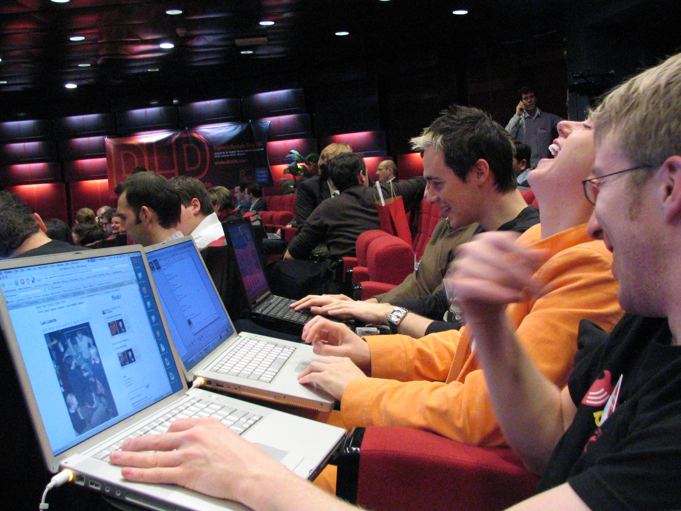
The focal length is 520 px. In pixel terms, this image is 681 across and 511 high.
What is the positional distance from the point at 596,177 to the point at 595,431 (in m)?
0.36

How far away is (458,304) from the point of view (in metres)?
0.78

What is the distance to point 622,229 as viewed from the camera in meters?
0.66

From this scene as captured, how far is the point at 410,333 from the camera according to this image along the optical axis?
1798 mm

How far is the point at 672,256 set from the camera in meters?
0.61

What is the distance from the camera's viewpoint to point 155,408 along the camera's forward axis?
1.00 meters

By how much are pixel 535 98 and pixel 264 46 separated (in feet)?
16.1

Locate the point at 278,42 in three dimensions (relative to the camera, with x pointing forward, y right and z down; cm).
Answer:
(916, -110, -377)

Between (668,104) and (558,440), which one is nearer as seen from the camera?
(668,104)

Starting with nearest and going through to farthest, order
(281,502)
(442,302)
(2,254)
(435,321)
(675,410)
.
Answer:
(675,410)
(281,502)
(435,321)
(442,302)
(2,254)

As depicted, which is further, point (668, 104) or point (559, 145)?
point (559, 145)

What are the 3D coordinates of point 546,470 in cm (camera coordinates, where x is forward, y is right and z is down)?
(82, 32, 34)

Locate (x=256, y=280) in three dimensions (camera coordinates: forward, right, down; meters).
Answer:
(2.24, -0.36, 0.11)

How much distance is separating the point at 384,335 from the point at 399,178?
9.92m

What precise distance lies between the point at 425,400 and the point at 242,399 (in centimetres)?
48

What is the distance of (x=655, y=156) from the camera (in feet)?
2.04

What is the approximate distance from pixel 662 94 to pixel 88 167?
14064 millimetres

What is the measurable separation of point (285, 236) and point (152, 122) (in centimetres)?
746

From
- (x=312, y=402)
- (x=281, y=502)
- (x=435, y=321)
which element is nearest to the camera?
(x=281, y=502)

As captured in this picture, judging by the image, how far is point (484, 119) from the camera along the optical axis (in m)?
2.03

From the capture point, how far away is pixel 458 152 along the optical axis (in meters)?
1.97

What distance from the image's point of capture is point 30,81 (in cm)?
1096

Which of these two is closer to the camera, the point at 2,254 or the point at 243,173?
the point at 2,254
